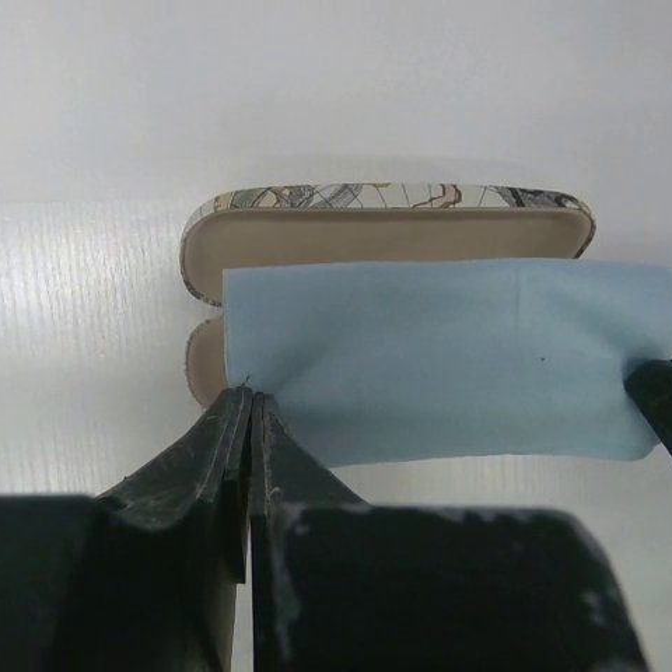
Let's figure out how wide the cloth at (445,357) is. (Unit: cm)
5.7
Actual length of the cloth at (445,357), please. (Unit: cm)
13.1
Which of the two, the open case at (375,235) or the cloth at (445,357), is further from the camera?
open case
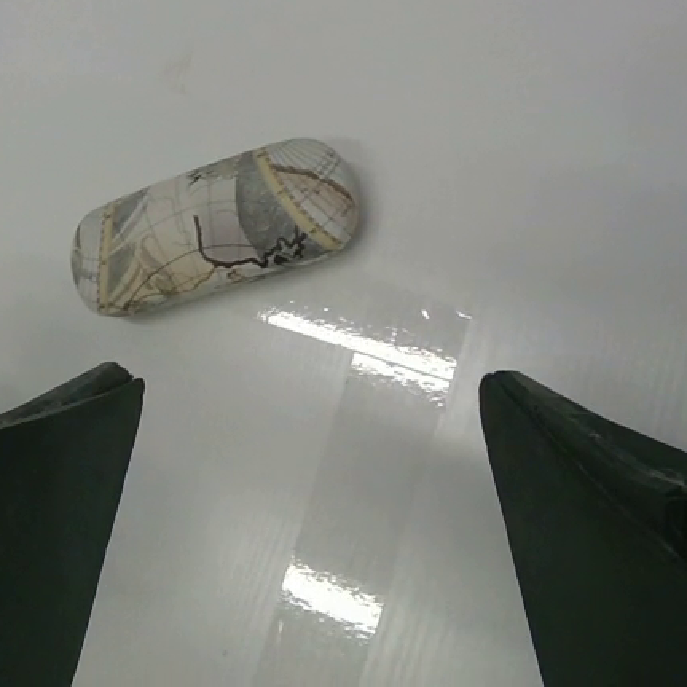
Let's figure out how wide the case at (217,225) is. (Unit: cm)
6.1
